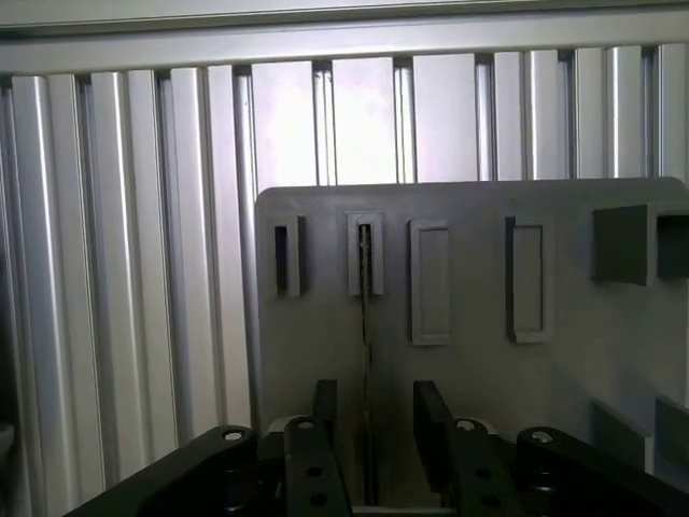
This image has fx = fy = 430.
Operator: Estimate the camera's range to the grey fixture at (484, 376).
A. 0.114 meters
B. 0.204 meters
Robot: B.
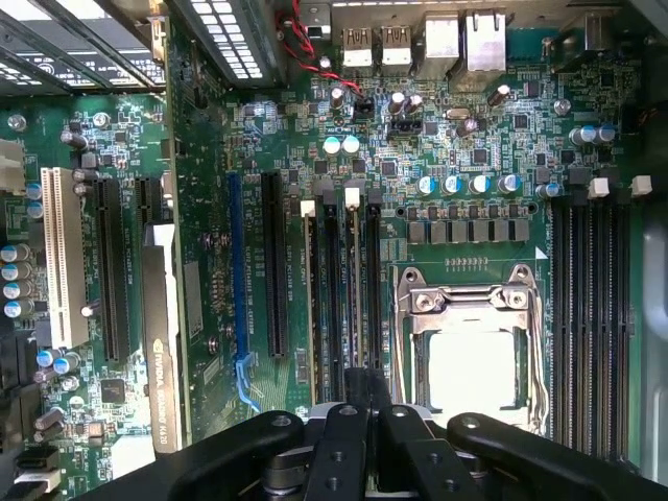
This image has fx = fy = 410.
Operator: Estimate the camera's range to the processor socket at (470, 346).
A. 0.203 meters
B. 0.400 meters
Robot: A.
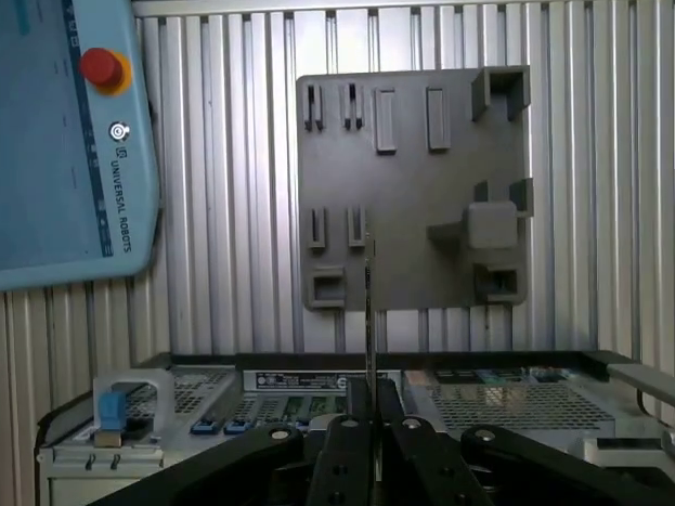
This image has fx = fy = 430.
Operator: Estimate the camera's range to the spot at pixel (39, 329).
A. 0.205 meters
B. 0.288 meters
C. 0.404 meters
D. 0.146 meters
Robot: C.
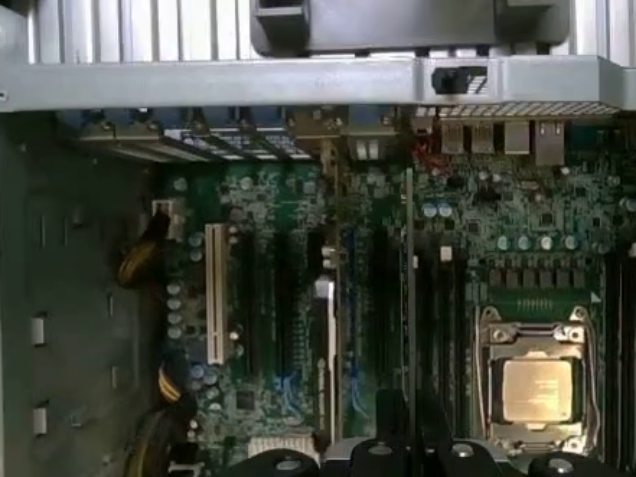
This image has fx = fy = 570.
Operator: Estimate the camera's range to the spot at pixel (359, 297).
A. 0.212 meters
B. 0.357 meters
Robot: B.
